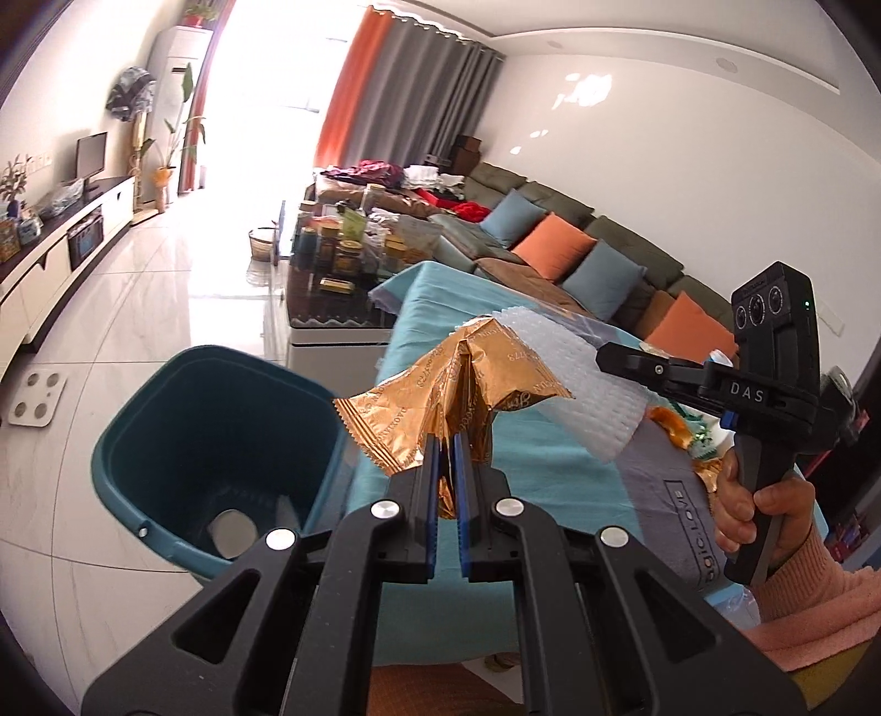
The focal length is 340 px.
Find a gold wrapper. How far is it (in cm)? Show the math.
Location: (482, 371)
Endpoints: (369, 456), (538, 356)
Size in pixels = sqrt((538 - 369)^2 + (456 - 356)^2) = 196 px
Real size: about 8.1 cm
Distance from the camera = focal length * real size / size in pixels = 340 * 8.1 / 196 = 14.1 cm
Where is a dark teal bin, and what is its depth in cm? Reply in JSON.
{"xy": [224, 428], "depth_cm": 30.8}
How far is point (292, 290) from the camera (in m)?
0.93
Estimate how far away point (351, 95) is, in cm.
258.0
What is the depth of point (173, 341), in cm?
108.7
